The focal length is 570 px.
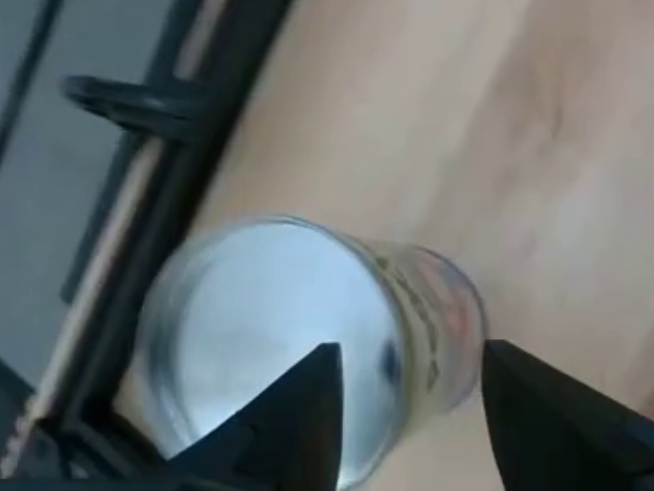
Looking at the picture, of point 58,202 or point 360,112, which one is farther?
point 58,202

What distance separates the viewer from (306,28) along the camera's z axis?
0.247 metres

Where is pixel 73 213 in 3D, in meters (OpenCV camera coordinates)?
(-0.638, -0.080, 1.465)

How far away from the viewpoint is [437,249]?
0.212 metres

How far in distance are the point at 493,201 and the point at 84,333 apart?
0.635 feet

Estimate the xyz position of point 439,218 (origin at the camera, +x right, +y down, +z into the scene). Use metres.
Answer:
(0.043, -0.010, 0.213)

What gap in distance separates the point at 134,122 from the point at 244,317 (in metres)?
0.167

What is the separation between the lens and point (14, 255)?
1.556 metres

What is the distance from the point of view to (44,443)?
0.266 meters

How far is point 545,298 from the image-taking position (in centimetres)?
19.3

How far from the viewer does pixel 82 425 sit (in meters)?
0.261

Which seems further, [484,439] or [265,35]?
[265,35]

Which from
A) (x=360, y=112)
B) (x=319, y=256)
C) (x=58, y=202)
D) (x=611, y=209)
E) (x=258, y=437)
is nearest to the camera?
(x=258, y=437)

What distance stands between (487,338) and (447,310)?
0.058 meters

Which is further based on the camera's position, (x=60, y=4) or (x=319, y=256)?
(x=60, y=4)

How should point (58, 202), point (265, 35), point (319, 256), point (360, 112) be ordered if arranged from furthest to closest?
1. point (58, 202)
2. point (265, 35)
3. point (360, 112)
4. point (319, 256)

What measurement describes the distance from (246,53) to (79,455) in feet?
0.642

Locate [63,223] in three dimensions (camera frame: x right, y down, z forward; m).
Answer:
(-0.672, -0.054, 1.481)

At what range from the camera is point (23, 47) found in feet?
5.277

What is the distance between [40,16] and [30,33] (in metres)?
0.057

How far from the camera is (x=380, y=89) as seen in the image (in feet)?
0.751

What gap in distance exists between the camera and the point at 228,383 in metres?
0.119

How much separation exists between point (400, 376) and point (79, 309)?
208 millimetres
